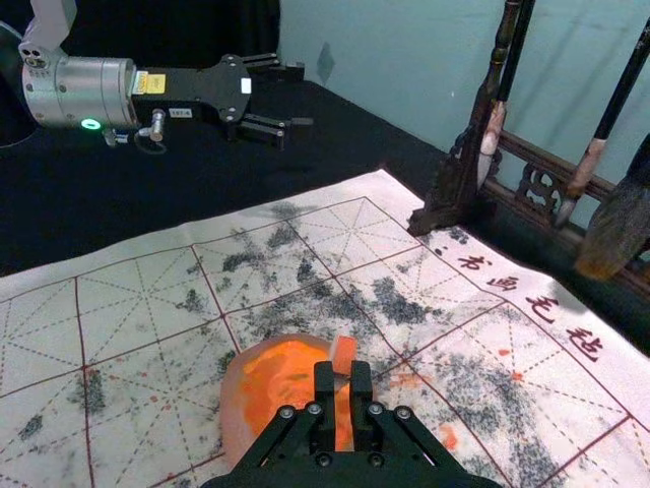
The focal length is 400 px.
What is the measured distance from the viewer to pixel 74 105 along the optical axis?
31.1 cm

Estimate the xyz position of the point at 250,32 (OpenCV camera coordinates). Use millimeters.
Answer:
(-153, -449, 841)

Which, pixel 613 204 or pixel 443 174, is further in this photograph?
pixel 443 174

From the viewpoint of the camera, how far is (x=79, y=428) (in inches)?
9.27

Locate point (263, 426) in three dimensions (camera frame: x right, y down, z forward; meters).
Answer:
(-0.033, 0.103, 0.225)

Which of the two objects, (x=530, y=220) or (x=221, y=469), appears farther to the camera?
(x=530, y=220)

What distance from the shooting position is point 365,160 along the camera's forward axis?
1.709 feet

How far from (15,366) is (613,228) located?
39.2cm

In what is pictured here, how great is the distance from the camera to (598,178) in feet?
0.862

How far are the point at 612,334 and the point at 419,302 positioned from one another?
0.136 m

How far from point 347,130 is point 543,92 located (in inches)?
10.69

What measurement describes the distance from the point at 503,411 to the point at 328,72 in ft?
2.193

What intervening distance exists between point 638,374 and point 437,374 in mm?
133

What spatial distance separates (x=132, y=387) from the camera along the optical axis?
0.847 ft

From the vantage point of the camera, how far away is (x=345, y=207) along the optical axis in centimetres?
42.9

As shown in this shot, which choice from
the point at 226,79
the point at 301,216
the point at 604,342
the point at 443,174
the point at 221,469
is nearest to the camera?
the point at 221,469

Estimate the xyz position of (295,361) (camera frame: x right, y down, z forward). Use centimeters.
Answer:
(-1.8, 7.6, 25.8)

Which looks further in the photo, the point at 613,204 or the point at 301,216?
the point at 301,216

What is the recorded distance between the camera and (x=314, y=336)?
11.54 inches

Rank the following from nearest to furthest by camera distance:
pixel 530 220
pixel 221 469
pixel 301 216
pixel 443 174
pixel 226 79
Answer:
pixel 221 469
pixel 530 220
pixel 226 79
pixel 443 174
pixel 301 216

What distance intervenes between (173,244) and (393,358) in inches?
9.01

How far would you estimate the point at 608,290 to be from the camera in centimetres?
32.0

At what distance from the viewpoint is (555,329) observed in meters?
0.283
